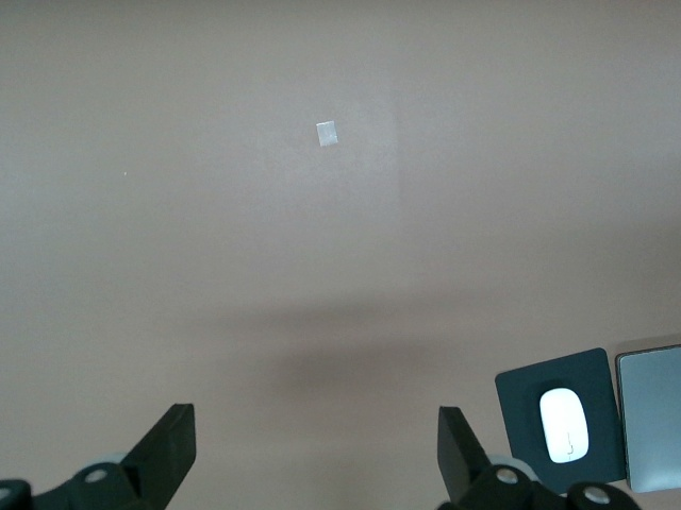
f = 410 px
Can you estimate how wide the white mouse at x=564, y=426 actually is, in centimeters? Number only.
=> 6.0
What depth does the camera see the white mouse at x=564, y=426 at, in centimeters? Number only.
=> 57.3
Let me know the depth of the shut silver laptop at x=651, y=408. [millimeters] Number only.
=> 584
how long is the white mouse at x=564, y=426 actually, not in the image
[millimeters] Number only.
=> 110
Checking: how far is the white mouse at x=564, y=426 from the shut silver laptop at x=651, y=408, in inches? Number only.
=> 5.2
